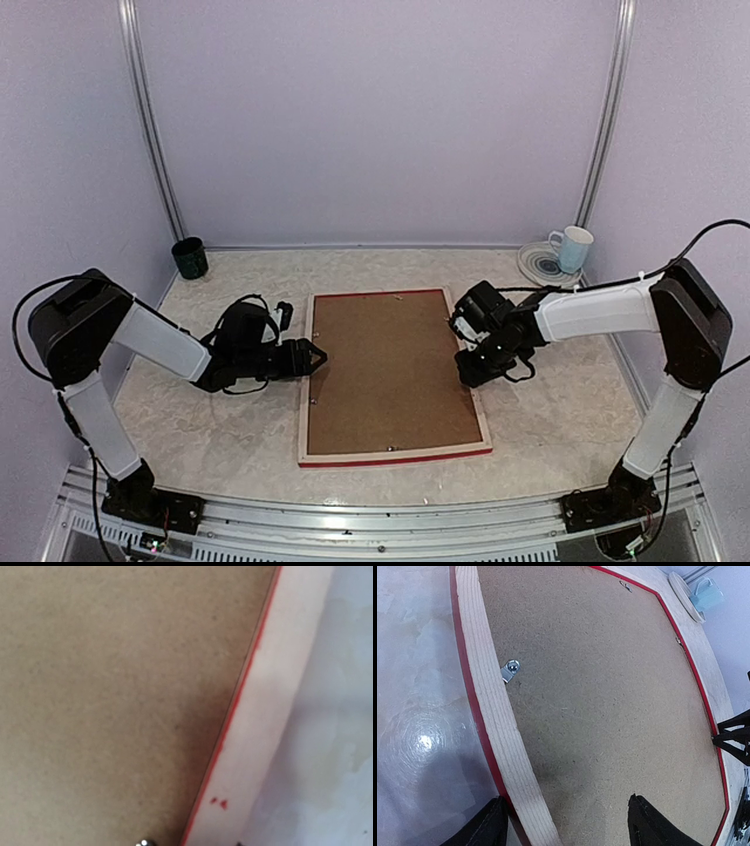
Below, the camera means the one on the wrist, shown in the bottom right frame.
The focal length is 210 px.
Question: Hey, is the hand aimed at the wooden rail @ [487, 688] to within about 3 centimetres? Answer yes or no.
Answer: No

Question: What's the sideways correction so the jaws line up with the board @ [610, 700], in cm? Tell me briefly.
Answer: Something like 3.5 centimetres to the right.

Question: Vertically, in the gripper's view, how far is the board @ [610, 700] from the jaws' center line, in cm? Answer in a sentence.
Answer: Shift 2.2 centimetres up to line up.

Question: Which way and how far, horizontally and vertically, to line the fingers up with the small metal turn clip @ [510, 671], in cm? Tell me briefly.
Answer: 3.3 centimetres to the left and 5.4 centimetres up.

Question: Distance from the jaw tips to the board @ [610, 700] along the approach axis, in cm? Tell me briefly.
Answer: 8.0 centimetres forward.

